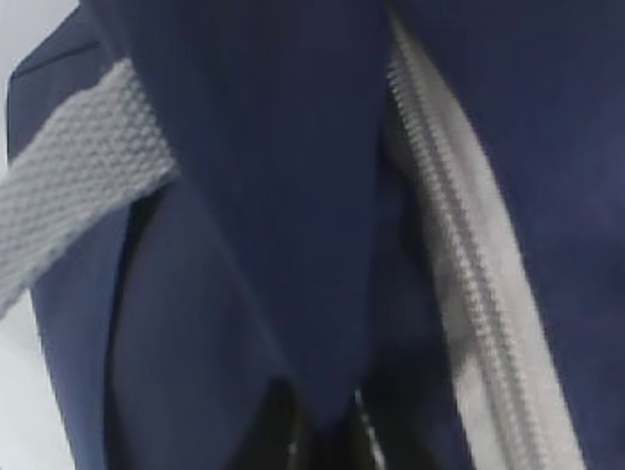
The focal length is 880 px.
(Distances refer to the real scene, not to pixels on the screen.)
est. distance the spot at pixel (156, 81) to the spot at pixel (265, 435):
2 inches
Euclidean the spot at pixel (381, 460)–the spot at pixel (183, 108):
2 inches
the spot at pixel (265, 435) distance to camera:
4 inches
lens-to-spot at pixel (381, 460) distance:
4 inches
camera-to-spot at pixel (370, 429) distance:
4 inches
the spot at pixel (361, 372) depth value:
5 inches
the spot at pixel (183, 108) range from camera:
5 inches
